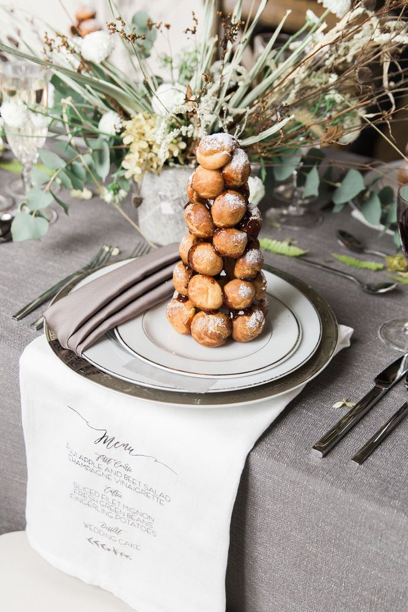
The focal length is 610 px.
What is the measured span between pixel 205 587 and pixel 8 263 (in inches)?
25.3

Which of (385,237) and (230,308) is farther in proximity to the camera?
(385,237)

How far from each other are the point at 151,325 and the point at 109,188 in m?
0.43

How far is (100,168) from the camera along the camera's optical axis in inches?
45.9

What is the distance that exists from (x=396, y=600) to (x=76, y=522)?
408 millimetres

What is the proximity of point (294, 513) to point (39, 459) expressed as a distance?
1.16 feet

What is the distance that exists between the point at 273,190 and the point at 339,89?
32 cm

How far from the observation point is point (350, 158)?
1567mm

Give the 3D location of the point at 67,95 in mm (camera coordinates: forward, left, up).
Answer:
(1215, 273, 421)

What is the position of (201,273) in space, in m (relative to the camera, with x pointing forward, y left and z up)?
(0.76, 0.00, 0.04)

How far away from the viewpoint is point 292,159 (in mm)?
1250

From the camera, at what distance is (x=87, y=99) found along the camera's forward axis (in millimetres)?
1153

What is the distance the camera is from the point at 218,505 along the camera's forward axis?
69 cm

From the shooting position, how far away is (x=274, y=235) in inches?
49.1

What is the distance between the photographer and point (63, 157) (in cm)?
149

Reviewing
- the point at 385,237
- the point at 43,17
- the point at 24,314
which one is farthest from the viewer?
the point at 43,17

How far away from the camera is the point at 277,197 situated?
144 centimetres

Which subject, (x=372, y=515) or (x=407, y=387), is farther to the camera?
(x=407, y=387)

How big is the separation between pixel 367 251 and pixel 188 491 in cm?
69

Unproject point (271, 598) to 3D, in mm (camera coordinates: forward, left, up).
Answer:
(748, -84, -360)

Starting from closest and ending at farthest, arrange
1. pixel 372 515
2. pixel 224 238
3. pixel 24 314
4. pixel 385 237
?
1. pixel 372 515
2. pixel 224 238
3. pixel 24 314
4. pixel 385 237

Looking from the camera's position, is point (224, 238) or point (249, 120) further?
point (249, 120)

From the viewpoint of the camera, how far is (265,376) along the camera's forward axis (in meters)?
0.72
